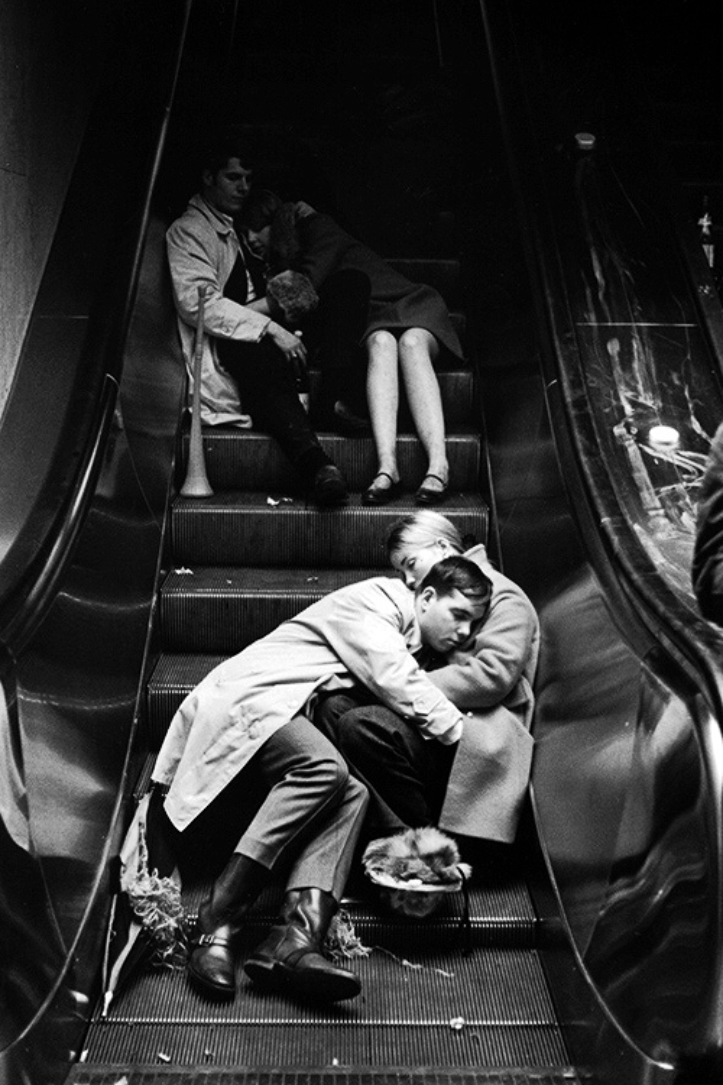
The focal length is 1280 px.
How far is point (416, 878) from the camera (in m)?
3.10
